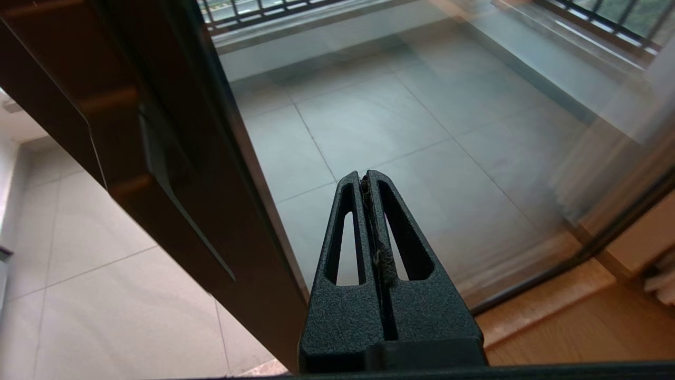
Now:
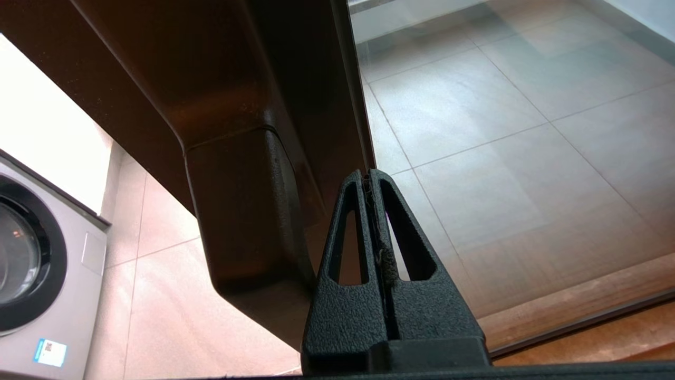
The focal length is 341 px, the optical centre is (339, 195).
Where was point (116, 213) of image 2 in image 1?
[19, 241]
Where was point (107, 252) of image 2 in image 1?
[7, 283]
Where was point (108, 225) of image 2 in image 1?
[10, 254]
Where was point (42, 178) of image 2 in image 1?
out of view
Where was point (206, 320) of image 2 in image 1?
[129, 344]
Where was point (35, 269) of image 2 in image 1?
out of view
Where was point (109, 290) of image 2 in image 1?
[9, 325]
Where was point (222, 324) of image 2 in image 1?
[146, 346]
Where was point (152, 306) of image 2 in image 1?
[64, 337]
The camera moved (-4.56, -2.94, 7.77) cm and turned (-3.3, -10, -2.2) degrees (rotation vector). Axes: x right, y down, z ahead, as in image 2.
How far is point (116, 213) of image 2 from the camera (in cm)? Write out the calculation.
Same point in image 1: (19, 241)
Lens distortion: small
Corrected for the turn = (19, 241) rotated by (3.3, 10, 2.2) degrees = (116, 207)
Shift in y = 207 - 213 = -6 px, too small to triangulate
Depth by eye: about 145.9 cm
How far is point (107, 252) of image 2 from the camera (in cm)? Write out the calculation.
Same point in image 1: (7, 283)
Lens distortion: small
Corrected for the turn = (7, 283) rotated by (3.3, 10, 2.2) degrees = (107, 242)
Shift in y = 242 - 252 = -10 px
Pixels from centre = 242 - 195 = 47 px
Depth = (focal length * move down - pixels from centre * move ahead) / shift = (341 * (-2.94) - 47 * 7.77) / (-10) = (-1002.54 - 365.19) / (-10) = -1367.73 / (-10) = 136.8 cm
